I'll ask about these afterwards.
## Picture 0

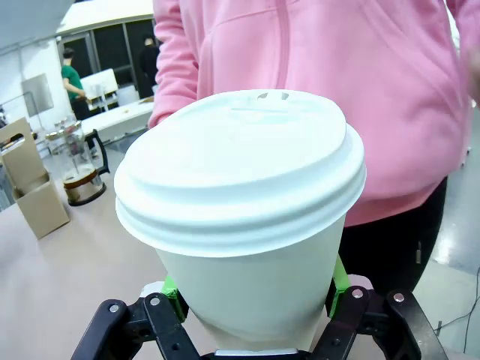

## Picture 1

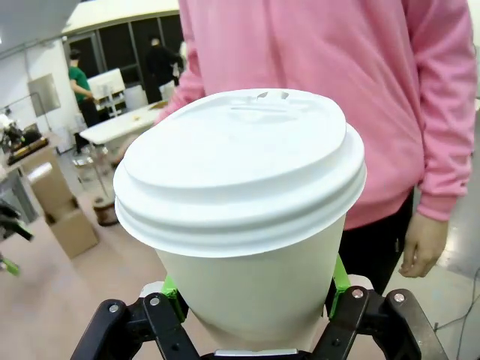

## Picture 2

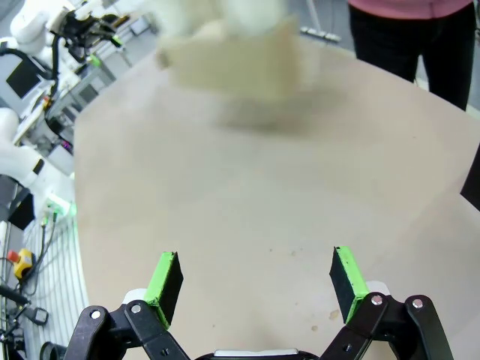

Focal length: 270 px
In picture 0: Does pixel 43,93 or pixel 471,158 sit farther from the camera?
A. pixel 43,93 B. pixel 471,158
A. pixel 43,93
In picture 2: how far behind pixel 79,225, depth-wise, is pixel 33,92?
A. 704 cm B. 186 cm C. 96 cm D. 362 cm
B. 186 cm
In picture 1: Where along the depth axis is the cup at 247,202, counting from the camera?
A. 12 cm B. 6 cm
B. 6 cm
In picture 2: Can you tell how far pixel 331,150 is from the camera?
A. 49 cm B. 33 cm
B. 33 cm
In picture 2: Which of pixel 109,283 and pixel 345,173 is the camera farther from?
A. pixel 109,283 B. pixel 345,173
A. pixel 109,283
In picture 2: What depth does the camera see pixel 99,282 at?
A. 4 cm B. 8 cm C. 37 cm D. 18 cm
C. 37 cm
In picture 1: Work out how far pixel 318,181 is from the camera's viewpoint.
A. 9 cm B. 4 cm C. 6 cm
C. 6 cm
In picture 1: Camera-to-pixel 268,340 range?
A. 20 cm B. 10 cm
B. 10 cm
